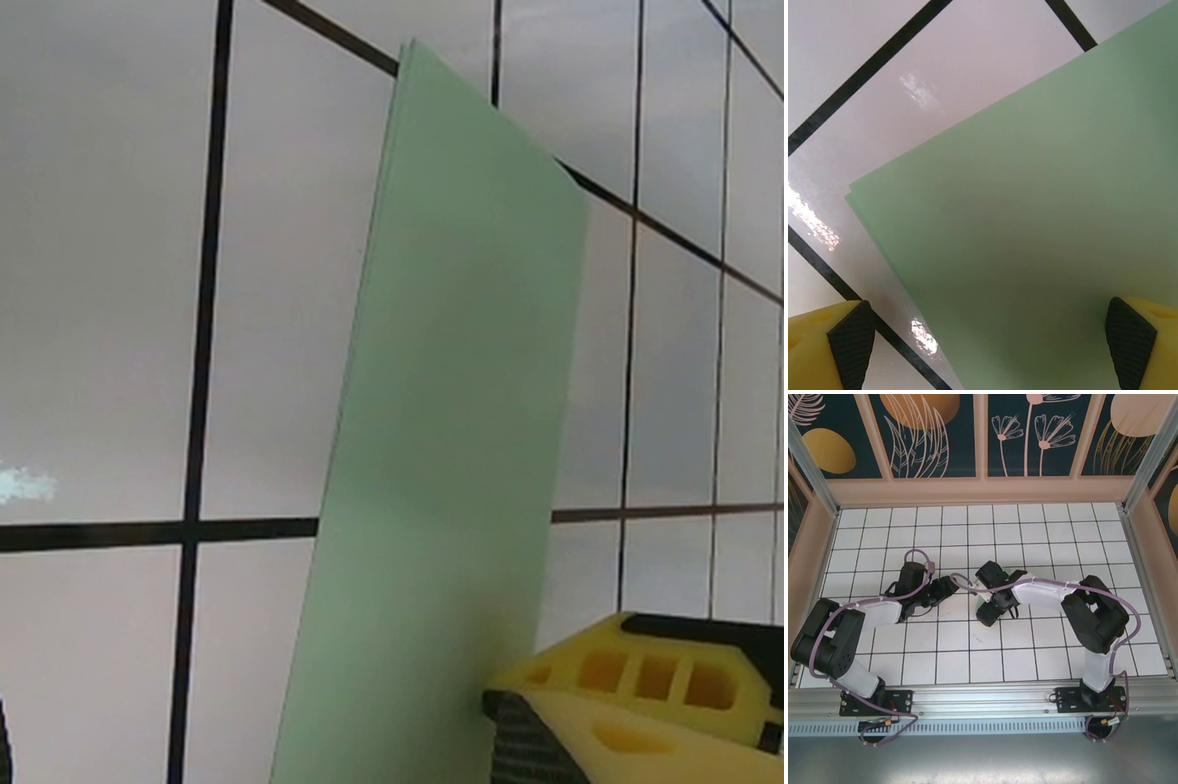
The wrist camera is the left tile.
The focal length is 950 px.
depth of the spot at pixel 250,547:
17.3 cm.
depth of the spot at pixel 7,619:
13.0 cm.
depth of the spot at pixel 482,718:
24.9 cm.
